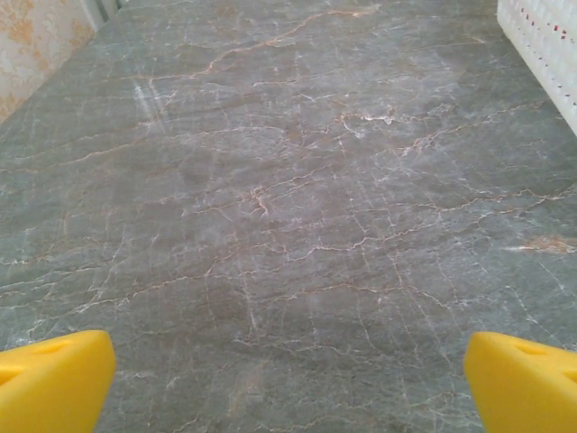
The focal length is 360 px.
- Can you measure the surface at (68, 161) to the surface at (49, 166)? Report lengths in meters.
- 0.014 metres
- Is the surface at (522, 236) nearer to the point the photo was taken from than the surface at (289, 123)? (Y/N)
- Y
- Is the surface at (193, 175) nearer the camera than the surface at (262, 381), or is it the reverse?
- the surface at (262, 381)
